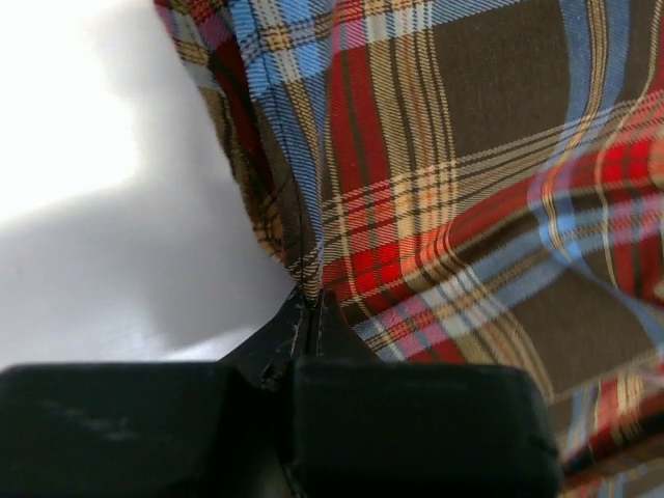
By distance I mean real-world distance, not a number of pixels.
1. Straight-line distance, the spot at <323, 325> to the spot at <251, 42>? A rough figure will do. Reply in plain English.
The spot at <323, 325> and the spot at <251, 42> are 8 cm apart.
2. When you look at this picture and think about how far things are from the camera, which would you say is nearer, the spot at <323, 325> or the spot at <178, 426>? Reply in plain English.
From the camera's viewpoint, the closer of the spot at <323, 325> and the spot at <178, 426> is the spot at <178, 426>.
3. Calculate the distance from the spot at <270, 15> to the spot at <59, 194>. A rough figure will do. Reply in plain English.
Between the spot at <270, 15> and the spot at <59, 194>, the distance is 8 cm.
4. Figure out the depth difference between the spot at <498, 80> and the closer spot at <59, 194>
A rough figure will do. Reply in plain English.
The depth gap between the spot at <59, 194> and the farther spot at <498, 80> is 3 cm.
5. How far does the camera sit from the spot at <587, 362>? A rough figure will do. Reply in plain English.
The spot at <587, 362> sits 18 cm from the camera.
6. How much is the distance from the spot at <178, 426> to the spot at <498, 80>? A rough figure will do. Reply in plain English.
Straight-line distance, the spot at <178, 426> to the spot at <498, 80>: 15 cm.
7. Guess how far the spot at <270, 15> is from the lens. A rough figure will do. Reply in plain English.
The depth of the spot at <270, 15> is 11 cm.
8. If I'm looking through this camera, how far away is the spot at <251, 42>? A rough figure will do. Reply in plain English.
Seen from the camera, the spot at <251, 42> lies at a depth of 11 cm.
